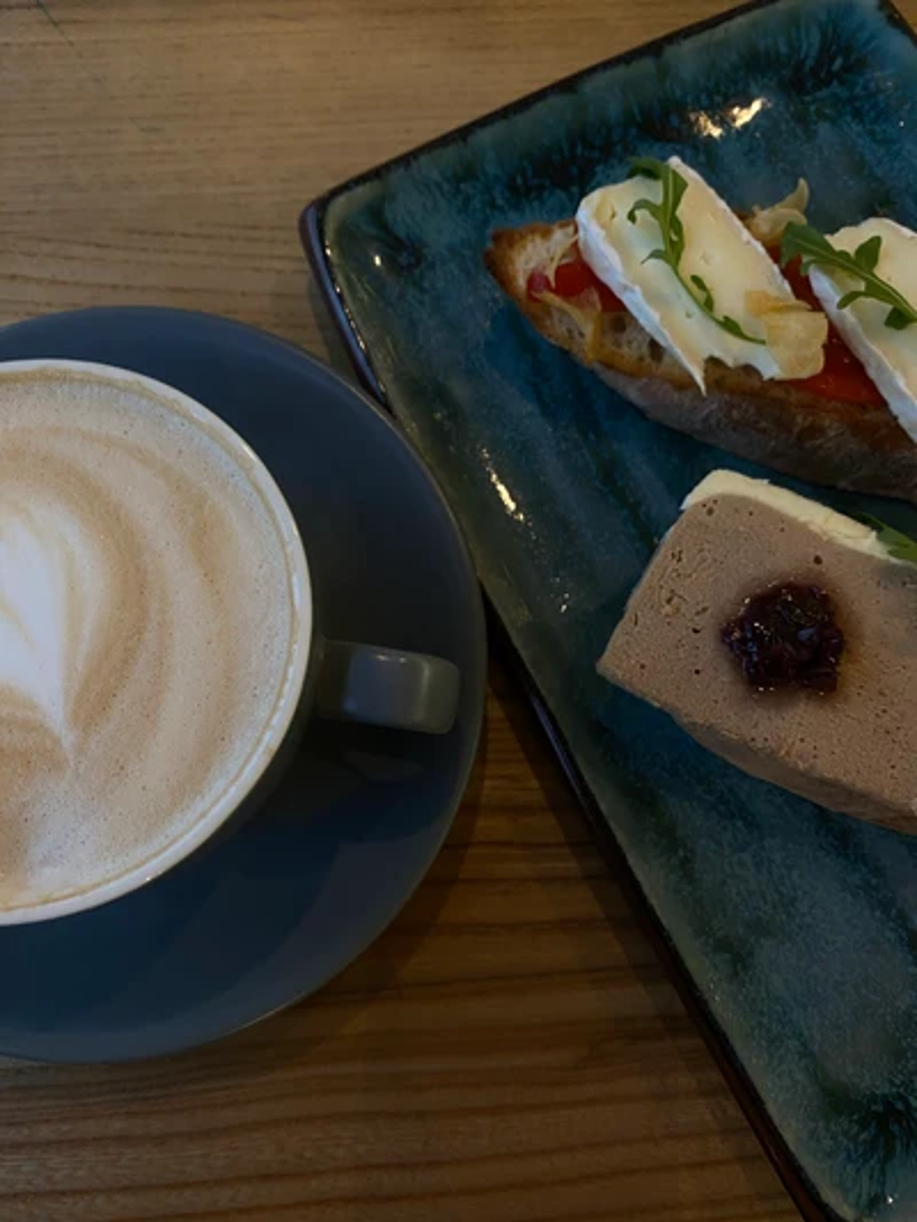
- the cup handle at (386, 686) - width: 0.5 inches
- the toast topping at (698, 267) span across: 1.2 inches
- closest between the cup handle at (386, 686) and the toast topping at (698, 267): The cup handle
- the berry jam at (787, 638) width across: 0.9 inches
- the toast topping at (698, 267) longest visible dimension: 2.3 inches
